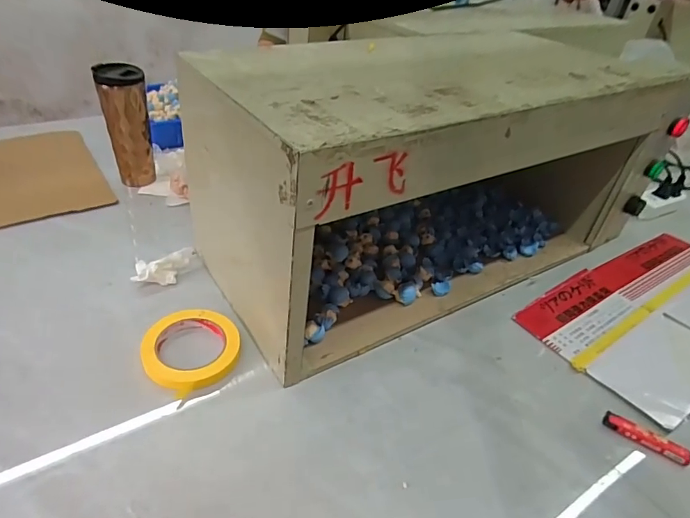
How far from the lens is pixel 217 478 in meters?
0.418

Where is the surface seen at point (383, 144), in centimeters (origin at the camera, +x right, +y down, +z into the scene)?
(3.1, -9.5, 38.4)

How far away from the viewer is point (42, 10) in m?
1.706

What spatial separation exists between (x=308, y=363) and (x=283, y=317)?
0.098 m

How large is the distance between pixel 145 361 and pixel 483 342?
0.404 m

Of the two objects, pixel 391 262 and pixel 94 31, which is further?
pixel 94 31

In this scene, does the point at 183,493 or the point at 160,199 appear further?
the point at 160,199

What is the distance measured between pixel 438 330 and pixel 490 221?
0.269 m

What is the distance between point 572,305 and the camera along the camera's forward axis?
2.153 ft

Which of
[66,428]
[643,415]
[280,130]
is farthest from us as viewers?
[643,415]

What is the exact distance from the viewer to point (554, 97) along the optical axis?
507 millimetres

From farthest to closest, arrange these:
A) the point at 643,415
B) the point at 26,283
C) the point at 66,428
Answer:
the point at 26,283 → the point at 643,415 → the point at 66,428

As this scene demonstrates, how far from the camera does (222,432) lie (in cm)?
45.3

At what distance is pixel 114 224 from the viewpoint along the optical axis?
0.705 meters

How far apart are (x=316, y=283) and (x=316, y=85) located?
0.255m

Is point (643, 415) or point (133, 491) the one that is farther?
point (643, 415)

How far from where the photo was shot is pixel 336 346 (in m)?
0.547

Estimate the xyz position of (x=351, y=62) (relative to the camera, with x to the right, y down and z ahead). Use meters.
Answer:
(0.007, -0.234, 0.549)

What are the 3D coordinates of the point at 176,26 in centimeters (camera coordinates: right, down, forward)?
(-68.2, -93.5, 180.8)

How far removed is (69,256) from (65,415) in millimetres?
268

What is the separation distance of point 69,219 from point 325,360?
0.477 metres

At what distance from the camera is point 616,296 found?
0.678 meters

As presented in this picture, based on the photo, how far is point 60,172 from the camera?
89.2cm
